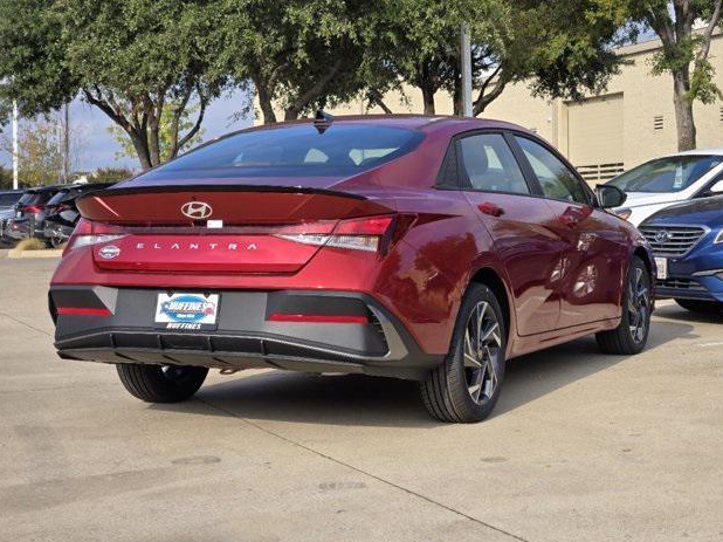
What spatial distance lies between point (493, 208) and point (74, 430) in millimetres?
2498

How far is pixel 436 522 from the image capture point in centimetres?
435

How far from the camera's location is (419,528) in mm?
4275

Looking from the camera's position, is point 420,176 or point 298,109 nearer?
point 420,176

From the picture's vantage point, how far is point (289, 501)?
467cm

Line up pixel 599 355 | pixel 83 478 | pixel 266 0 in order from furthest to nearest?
pixel 266 0 > pixel 599 355 > pixel 83 478

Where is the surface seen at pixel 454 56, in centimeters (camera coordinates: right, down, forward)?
(254, -586, 3255)

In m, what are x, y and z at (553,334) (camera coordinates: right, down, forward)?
(1.16, 0.38, 7.16)

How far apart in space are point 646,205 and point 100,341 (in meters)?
8.36

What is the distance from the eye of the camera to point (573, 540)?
4114 millimetres

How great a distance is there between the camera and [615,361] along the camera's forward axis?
8257mm

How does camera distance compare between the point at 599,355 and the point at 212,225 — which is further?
the point at 599,355

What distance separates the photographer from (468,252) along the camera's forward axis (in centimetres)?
598

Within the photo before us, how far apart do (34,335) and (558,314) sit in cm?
544

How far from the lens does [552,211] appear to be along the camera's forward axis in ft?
23.7

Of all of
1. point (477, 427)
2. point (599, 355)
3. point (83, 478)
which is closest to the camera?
point (83, 478)

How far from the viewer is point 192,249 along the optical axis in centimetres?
563

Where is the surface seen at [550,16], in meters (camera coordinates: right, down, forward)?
(4.61, -6.20, 29.03)

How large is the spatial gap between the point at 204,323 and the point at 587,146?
4030 cm

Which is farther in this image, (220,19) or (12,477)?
(220,19)

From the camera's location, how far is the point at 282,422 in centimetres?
628

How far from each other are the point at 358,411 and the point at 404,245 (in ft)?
4.51

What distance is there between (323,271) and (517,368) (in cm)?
295
